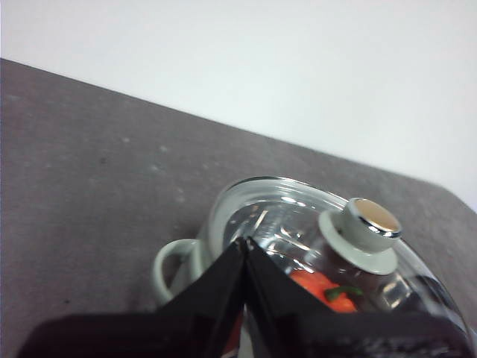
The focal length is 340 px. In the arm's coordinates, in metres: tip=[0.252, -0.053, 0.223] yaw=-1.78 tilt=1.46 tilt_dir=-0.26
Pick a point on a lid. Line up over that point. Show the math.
Lid: at (298, 224)
Where the gripper would land: below the picture
Error right in the picture ≈ 0.108 m
Error up in the picture ≈ 0.207 m
Picture right, in the arm's axes = (cos(yaw), sin(yaw)) = (cos(-1.78), sin(-1.78)) = (-0.208, -0.978)
Picture up, in the arm's axes = (-sin(yaw), cos(yaw)) = (0.978, -0.208)
Move = error right · picture right + error up · picture up = 0.108 · (-0.208, -0.978) + 0.207 · (0.978, -0.208) = (0.180, -0.149) m
Goal = tip + move = (0.252, -0.053) + (0.180, -0.149) = (0.432, -0.202) m
Distance to move = √(0.180² + (-0.149)²) = 0.234 m
Already lined up (within 0.02 m)? 0.234 ≥ 0.02, so no
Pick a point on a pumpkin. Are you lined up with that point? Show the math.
Pumpkin: at (322, 286)
Where the gripper would land: below the picture
Error right in the picture ≈ 0.127 m
Error up in the picture ≈ 0.131 m
Picture right, in the arm's axes = (cos(yaw), sin(yaw)) = (cos(-1.78), sin(-1.78)) = (-0.208, -0.978)
Picture up, in the arm's axes = (-sin(yaw), cos(yaw)) = (0.978, -0.208)
Move = error right · picture right + error up · picture up = 0.127 · (-0.208, -0.978) + 0.131 · (0.978, -0.208) = (0.102, -0.151) m
Goal = tip + move = (0.252, -0.053) + (0.102, -0.151) = (0.354, -0.204) m
Distance to move = √(0.102² + (-0.151)²) = 0.182 m
Lined up (within 0.02 m)? 0.182 ≥ 0.02, so no
